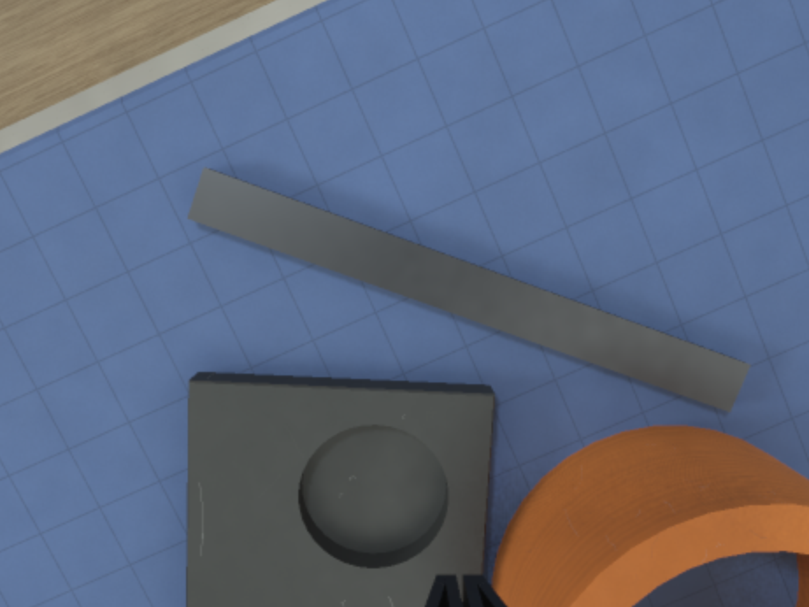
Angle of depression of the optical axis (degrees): 82
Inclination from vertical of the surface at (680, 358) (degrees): 90
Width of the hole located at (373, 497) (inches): 1.5
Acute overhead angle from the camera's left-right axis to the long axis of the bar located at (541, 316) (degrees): 20
